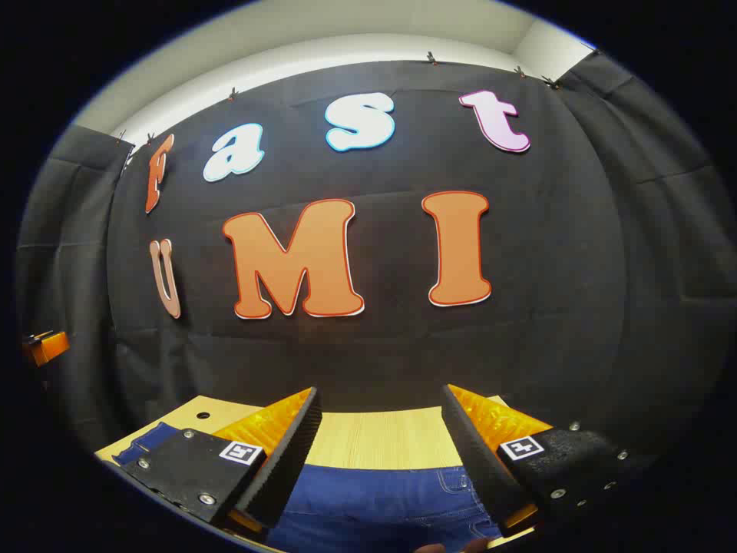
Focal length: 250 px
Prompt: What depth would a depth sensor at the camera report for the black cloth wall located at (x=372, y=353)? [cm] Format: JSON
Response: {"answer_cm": 58}

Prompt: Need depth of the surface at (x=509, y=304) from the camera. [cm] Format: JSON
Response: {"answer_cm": 54}

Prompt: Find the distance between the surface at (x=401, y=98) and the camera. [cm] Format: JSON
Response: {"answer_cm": 56}

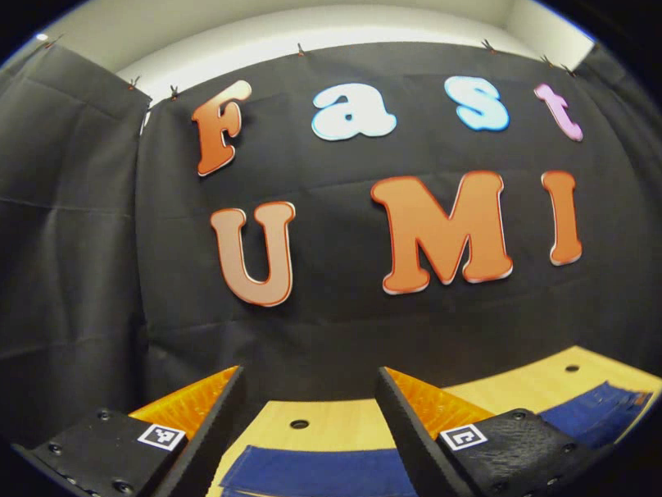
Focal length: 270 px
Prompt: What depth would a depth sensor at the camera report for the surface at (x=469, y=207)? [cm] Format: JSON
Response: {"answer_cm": 72}

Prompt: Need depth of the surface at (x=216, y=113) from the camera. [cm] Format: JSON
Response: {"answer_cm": 87}

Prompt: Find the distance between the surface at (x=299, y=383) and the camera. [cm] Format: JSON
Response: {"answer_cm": 74}

